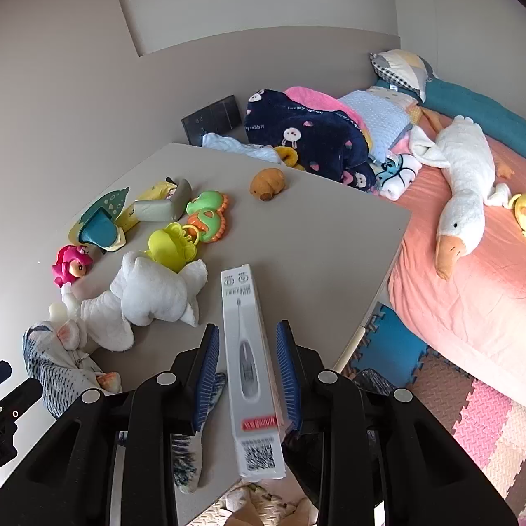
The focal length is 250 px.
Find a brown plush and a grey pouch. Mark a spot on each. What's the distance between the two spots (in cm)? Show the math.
Brown plush: at (268, 184), depth ≈ 29.3 cm
Grey pouch: at (161, 209), depth ≈ 29.7 cm
Difference across the image ≈ 13.5 cm
Depth difference = 29.7 − 29.3 = 0.4 cm
Total distance = √(difference across the image² + depth difference²) = √(13.5² + 0.4²) = 13.5 cm
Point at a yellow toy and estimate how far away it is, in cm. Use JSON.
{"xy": [170, 246], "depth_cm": 25.1}
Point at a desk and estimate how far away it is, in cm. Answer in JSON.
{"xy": [310, 246], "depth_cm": 25.3}
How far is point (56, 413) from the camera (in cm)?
12.7
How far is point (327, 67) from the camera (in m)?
0.77
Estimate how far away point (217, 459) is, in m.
0.15
